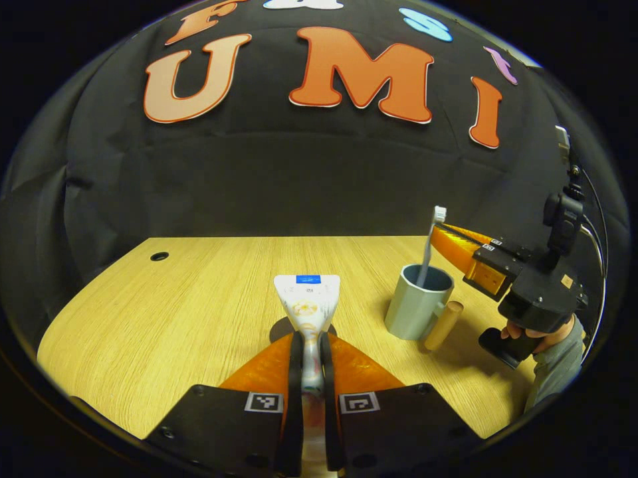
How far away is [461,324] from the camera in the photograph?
29.3 centimetres

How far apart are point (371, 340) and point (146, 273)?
515 mm

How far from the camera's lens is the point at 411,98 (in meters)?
0.43

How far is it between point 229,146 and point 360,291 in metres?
0.49

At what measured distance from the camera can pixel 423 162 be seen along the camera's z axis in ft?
1.79

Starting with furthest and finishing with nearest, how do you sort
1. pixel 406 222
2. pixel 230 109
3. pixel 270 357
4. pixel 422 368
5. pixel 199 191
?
pixel 406 222
pixel 199 191
pixel 230 109
pixel 422 368
pixel 270 357

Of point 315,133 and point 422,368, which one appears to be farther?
point 315,133

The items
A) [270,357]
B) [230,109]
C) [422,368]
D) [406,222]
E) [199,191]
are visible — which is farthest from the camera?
[406,222]

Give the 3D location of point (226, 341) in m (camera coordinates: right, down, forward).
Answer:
(-0.132, 0.168, 0.254)

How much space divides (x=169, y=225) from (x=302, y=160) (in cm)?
45.6

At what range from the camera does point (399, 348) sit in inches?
10.15

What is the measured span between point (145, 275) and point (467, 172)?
1.00 metres

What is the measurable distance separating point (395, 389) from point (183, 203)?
0.65 m

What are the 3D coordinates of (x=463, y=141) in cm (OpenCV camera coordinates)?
(46.4, -35.6, 49.7)

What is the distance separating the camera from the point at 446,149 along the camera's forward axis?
0.51m

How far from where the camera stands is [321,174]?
538mm

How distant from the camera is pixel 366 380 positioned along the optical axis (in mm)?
82

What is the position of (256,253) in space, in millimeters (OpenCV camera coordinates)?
(-160, 41, 526)

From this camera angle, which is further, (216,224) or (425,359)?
(216,224)

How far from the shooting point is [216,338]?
0.26m

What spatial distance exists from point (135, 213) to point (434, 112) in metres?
0.98

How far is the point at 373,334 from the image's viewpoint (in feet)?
0.95
